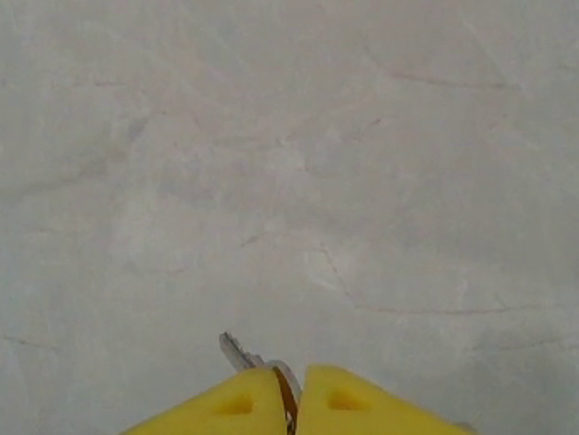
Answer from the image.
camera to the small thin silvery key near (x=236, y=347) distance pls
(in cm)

18.8

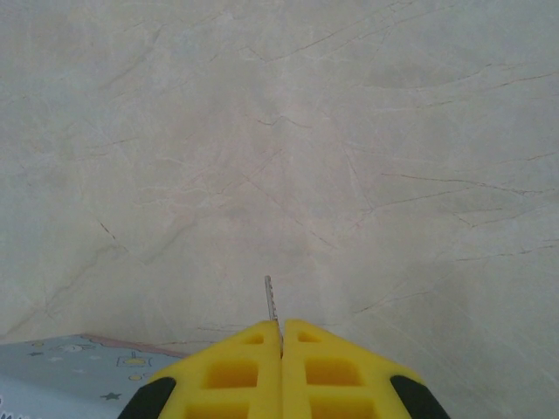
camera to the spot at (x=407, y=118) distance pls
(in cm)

15.8

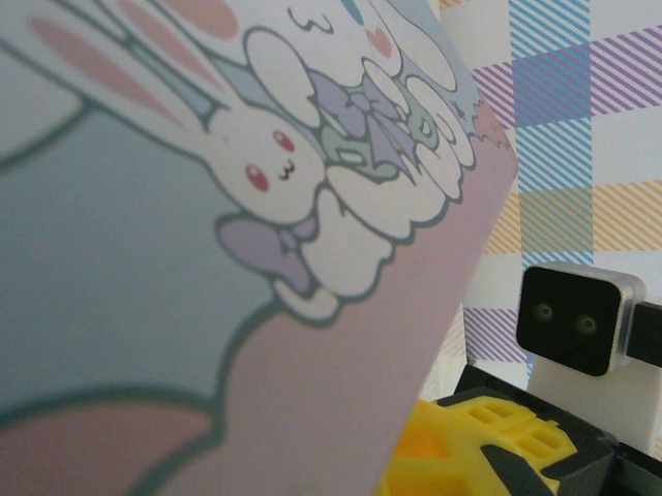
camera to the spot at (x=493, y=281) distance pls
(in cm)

61.6

